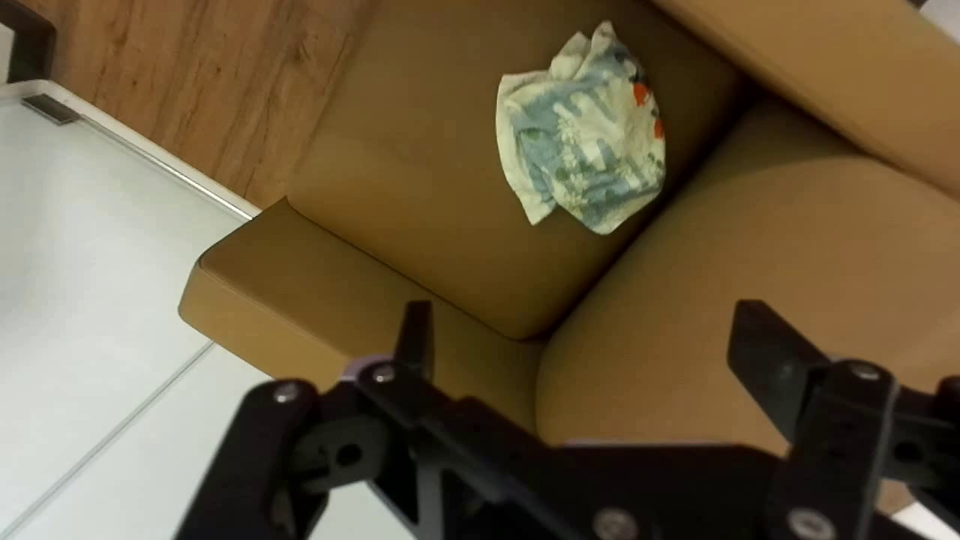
Can you estimate how wide the towel actually is?
A. 39 centimetres
B. 67 centimetres
C. 23 centimetres
C
Work out whether the towel or the brown couch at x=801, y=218 is the more distant one.
A. the brown couch
B. the towel
B
